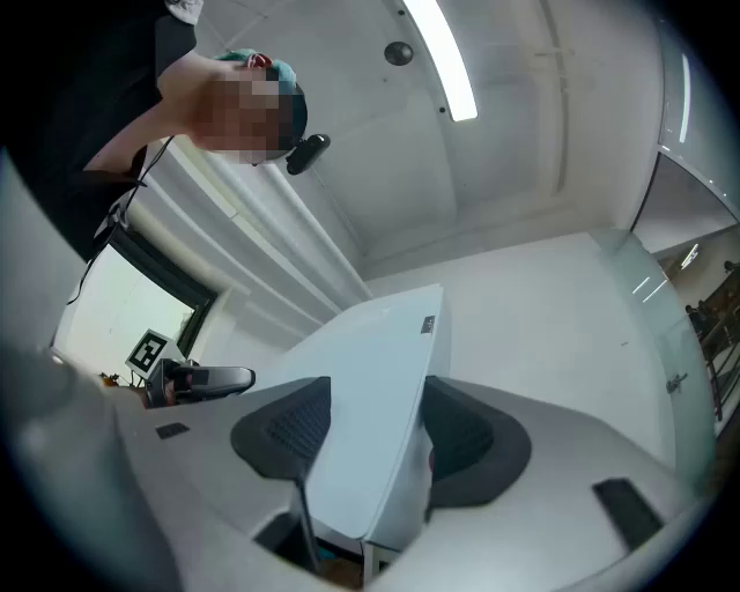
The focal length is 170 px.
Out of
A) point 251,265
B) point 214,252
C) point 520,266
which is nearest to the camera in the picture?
point 214,252

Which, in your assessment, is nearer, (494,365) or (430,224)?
(494,365)

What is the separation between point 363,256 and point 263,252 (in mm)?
1425

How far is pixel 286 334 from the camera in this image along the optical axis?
108.6 cm

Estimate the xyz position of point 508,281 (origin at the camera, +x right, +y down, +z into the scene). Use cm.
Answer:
(104.0, -9.2, 113.7)

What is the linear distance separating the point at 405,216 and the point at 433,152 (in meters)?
0.767

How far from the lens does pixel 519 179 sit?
4.772 ft

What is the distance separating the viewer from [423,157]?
1.394 metres

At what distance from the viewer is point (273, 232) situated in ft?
2.689

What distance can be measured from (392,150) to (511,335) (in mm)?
1828

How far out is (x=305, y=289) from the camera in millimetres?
1169

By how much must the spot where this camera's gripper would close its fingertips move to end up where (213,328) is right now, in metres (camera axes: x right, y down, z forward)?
(-0.777, 0.122, 0.576)

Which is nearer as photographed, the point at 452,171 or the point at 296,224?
the point at 296,224

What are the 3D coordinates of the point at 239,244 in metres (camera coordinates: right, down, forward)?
(-0.720, -0.268, 0.804)

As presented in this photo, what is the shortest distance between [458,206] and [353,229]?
132.0cm

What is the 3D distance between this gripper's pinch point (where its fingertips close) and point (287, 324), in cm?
116.5

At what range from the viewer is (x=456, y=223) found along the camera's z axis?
1830 mm

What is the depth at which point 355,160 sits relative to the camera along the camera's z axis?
1474 mm

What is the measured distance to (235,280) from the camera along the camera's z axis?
834mm

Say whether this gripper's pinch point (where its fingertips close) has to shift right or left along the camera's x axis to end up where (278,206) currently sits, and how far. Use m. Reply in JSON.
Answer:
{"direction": "left", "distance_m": 0.468}

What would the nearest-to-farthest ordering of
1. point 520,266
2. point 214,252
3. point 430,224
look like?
point 214,252 → point 520,266 → point 430,224

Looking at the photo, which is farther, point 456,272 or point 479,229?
point 479,229

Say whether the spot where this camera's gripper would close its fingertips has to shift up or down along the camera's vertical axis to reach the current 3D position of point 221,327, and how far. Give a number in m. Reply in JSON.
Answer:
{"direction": "down", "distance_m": 0.122}

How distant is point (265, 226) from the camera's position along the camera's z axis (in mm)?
785

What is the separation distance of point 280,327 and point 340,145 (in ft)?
5.557

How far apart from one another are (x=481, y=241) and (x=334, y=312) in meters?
1.620

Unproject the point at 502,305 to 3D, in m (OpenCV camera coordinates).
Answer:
(0.929, 0.087, 1.076)
